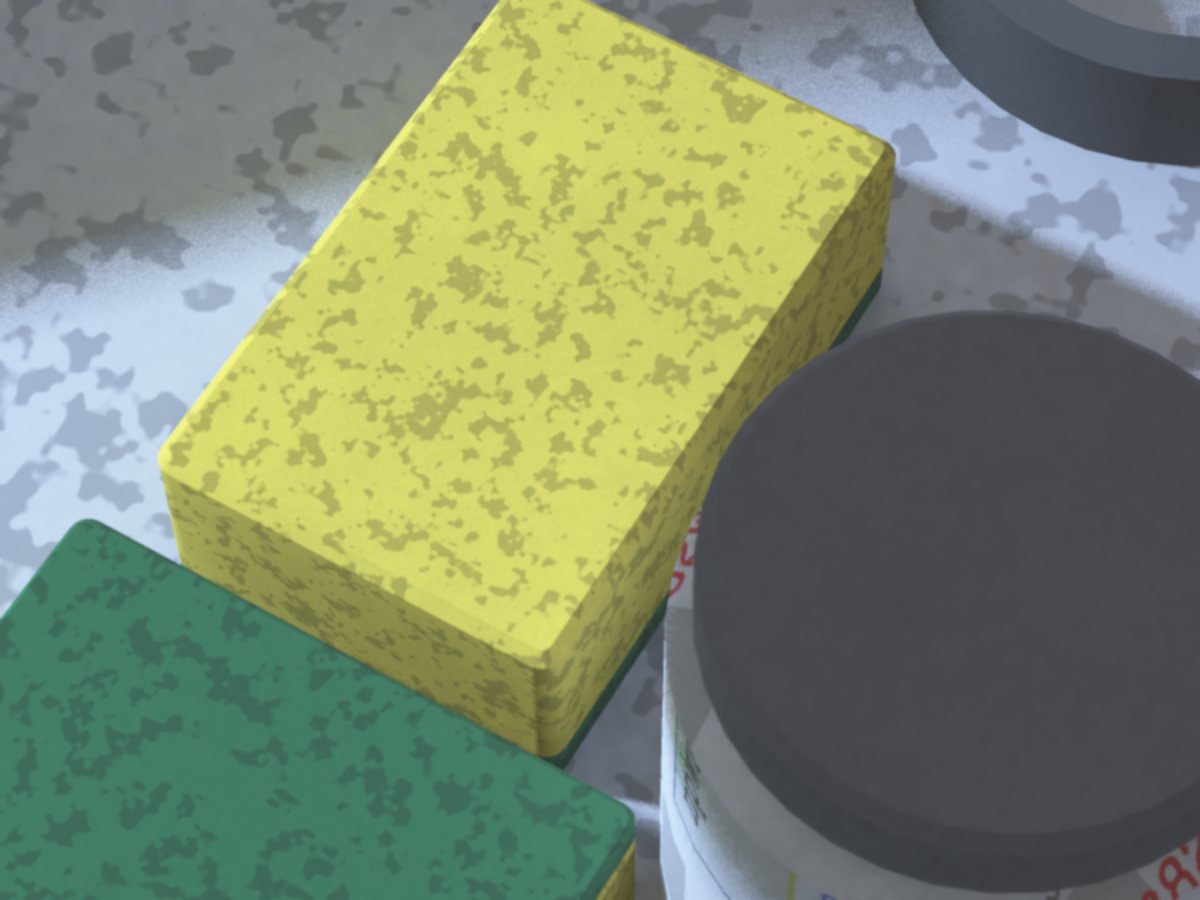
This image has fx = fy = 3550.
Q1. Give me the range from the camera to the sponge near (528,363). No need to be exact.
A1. Approximately 53 cm.

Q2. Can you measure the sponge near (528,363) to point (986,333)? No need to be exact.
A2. Approximately 10 cm.

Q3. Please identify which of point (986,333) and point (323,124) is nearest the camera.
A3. Point (986,333).

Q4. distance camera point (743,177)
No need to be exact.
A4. Approximately 55 cm.

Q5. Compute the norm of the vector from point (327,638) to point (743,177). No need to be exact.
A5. Approximately 10 cm.

